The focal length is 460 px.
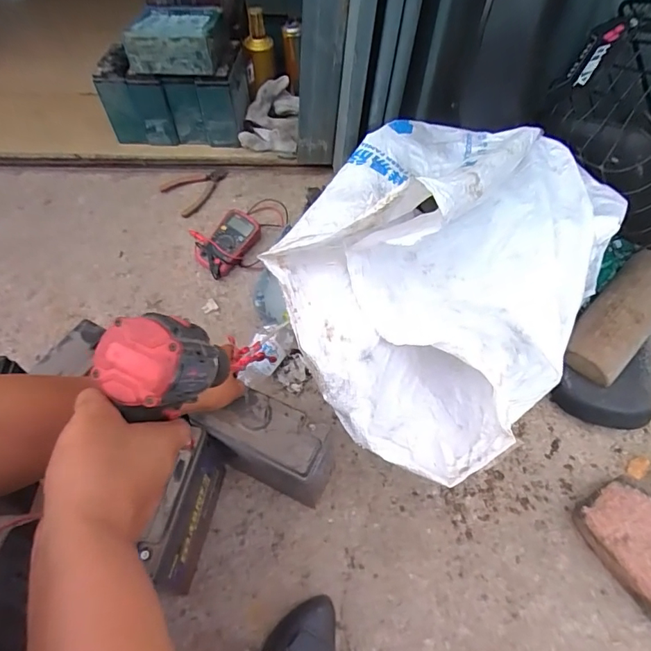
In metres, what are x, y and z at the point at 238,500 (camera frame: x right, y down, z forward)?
(-0.131, 0.264, 0.699)

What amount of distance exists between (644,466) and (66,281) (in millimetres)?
1072

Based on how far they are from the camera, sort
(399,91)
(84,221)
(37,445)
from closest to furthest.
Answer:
(37,445) < (399,91) < (84,221)

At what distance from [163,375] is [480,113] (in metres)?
0.625

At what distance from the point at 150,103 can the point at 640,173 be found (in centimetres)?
92.8

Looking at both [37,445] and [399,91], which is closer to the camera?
[37,445]

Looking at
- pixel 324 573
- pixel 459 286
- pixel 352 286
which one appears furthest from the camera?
pixel 324 573

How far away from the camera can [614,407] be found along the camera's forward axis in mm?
703

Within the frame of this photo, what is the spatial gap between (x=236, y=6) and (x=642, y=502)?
4.173 feet

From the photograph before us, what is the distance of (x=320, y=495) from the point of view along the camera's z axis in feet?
2.271

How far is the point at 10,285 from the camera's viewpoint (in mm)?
927

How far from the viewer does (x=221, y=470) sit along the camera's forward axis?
0.702 meters

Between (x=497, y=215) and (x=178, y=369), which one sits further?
(x=497, y=215)

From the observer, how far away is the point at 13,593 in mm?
281

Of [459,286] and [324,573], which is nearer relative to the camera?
[459,286]

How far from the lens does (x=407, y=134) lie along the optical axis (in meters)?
0.623

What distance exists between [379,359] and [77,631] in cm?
32.5

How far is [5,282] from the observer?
0.931 metres

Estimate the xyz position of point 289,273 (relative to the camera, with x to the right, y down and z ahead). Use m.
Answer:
(-0.037, -0.053, 0.476)

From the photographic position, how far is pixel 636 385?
0.713 m

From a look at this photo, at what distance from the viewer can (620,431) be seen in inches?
29.14

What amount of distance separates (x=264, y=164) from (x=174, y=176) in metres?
0.200

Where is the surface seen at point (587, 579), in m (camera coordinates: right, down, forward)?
(0.355, 0.344, 0.628)
